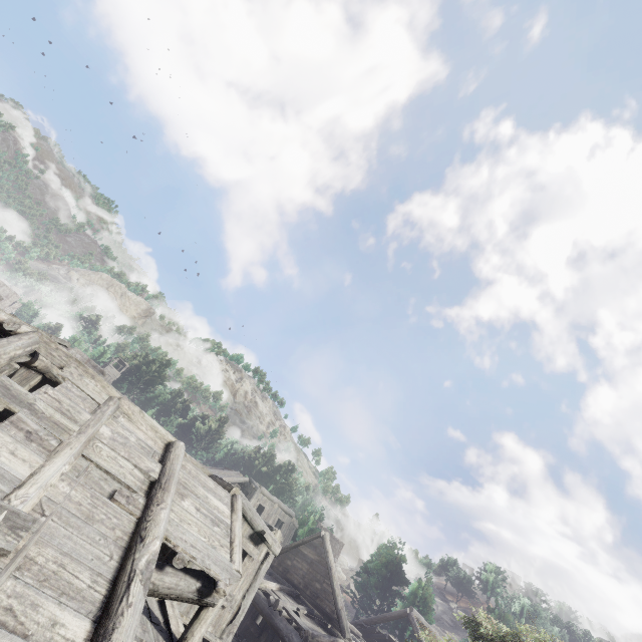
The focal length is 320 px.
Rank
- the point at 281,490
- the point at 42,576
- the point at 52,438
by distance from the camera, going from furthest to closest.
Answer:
the point at 281,490, the point at 52,438, the point at 42,576

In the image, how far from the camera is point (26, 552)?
4441mm

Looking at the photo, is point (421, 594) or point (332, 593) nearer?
point (332, 593)

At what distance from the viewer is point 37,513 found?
16.2 feet

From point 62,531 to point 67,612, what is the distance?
1.16 m

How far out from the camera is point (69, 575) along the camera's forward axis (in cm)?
464

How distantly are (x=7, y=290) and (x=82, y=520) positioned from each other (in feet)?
234

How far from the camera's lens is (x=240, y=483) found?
98.7 ft

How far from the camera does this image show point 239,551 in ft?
26.2

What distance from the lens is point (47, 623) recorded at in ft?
13.3

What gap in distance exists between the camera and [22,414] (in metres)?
6.10

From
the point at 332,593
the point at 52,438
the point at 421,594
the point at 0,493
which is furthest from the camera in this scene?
the point at 421,594

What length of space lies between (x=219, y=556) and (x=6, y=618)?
14.2 ft

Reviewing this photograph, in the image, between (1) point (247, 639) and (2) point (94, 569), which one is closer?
(2) point (94, 569)

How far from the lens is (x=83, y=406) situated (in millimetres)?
7566

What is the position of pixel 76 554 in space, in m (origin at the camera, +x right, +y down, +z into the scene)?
(-3.76, 3.59, 4.94)

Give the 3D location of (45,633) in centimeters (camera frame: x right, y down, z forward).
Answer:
(-339, 385, 396)

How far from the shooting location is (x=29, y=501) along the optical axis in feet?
16.0

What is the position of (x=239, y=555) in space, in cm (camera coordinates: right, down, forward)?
(-201, 575, 789)

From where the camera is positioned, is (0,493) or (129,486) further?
(129,486)

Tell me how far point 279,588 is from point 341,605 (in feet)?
11.1

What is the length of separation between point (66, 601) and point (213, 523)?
160 inches

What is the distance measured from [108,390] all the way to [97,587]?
16.1 ft
